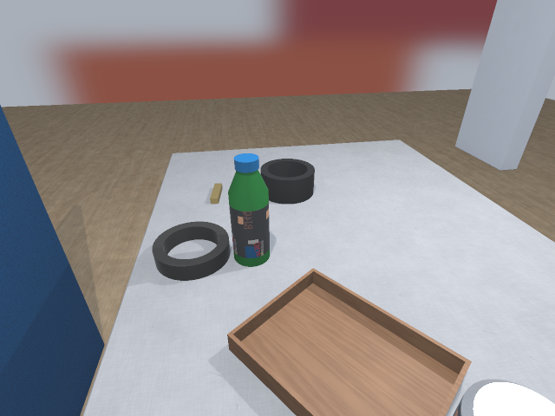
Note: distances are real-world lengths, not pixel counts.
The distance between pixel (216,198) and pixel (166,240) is 149mm.
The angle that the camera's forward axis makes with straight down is 59 deg.
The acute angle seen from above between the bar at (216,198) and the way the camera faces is 1 deg.
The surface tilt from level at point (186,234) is 90 deg.
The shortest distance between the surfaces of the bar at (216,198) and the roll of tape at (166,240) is 96mm.
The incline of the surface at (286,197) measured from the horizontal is 90 deg.
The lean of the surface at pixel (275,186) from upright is 0 deg.
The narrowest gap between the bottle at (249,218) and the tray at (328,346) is 71mm.
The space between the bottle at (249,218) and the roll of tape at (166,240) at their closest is 6mm.
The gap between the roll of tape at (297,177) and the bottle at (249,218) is 127mm.
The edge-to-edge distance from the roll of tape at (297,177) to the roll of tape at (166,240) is 138mm.
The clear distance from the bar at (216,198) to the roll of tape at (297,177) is 77mm.
